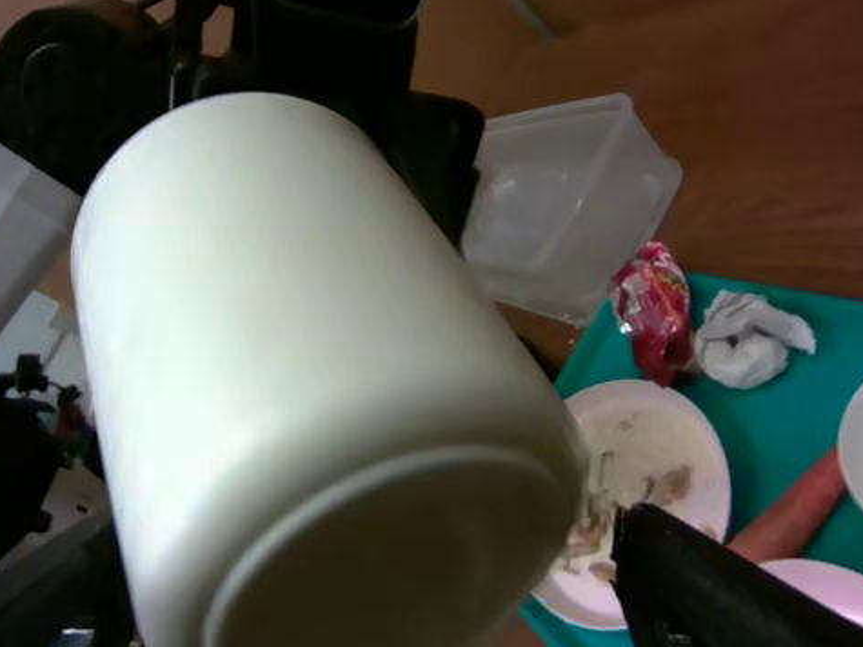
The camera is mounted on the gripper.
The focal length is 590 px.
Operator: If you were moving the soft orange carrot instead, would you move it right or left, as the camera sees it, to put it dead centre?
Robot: left
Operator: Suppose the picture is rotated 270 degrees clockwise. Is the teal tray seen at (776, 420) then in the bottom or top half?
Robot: top
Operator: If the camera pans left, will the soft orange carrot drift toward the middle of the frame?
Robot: no
